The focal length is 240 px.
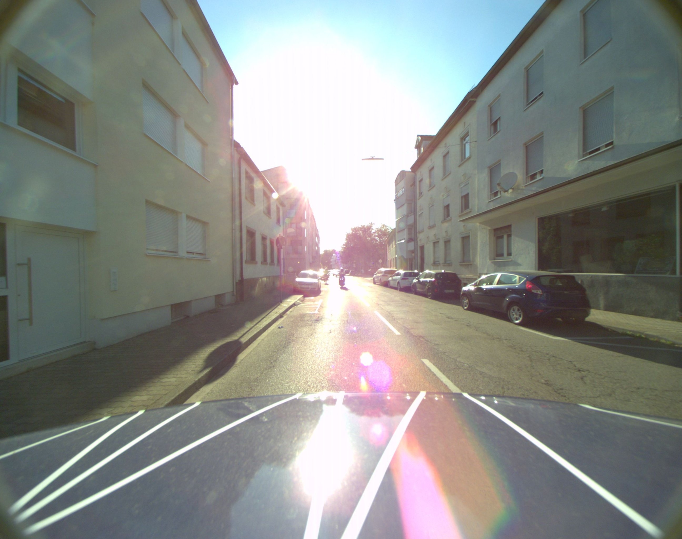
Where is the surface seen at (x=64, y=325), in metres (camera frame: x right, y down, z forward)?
(-4.76, 0.91, 4.10)

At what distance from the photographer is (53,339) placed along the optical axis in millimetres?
3934

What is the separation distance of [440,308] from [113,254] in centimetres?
1127

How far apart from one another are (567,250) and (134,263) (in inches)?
537

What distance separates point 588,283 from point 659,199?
283cm

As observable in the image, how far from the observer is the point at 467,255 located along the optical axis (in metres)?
15.2

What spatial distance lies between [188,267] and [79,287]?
9.50 ft

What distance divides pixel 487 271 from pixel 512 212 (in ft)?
12.9

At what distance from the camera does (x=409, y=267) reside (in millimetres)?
27545

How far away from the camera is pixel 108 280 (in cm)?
463

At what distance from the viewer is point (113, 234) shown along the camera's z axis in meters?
4.74

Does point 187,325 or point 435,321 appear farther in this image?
point 435,321

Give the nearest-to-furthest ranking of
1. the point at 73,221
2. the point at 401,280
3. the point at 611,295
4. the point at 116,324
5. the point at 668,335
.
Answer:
the point at 73,221 < the point at 116,324 < the point at 668,335 < the point at 611,295 < the point at 401,280

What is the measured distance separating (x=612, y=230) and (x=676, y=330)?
726cm

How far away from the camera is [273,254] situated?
56.1ft

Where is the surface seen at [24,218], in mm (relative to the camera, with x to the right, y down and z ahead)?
(-4530, -772, 3416)

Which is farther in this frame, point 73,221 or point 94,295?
point 94,295

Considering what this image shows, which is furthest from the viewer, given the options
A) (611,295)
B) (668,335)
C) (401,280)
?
(401,280)

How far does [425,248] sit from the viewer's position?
21.5 m

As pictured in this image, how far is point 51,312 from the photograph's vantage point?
391 centimetres

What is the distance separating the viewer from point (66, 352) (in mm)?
4114

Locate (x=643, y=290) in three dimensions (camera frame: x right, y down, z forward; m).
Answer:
(8.15, 0.49, 6.49)

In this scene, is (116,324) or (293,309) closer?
(116,324)
